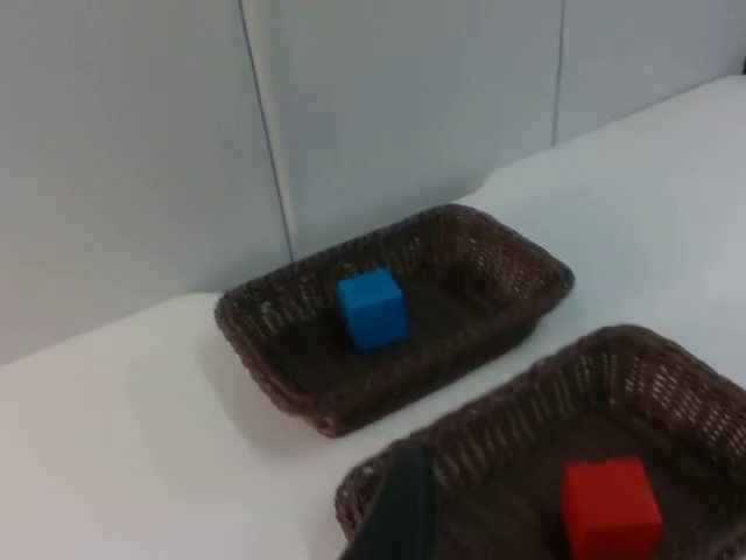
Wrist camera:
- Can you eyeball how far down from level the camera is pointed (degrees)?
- 36°
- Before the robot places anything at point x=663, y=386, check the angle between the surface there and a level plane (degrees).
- 71°
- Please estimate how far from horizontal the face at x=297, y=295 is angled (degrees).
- 73°
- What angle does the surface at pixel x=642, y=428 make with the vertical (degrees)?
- 88°
